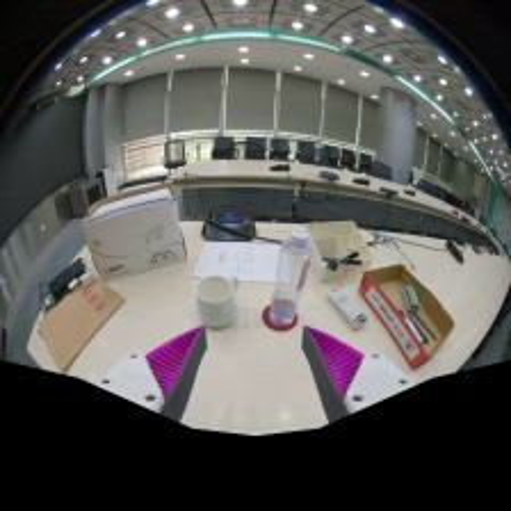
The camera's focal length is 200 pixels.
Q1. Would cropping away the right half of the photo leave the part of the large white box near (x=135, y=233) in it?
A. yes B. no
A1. A. yes

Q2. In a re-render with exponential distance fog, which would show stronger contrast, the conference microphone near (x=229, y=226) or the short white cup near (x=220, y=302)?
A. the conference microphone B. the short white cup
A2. B. the short white cup

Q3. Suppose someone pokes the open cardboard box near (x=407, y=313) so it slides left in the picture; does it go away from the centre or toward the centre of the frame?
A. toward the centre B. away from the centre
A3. A. toward the centre

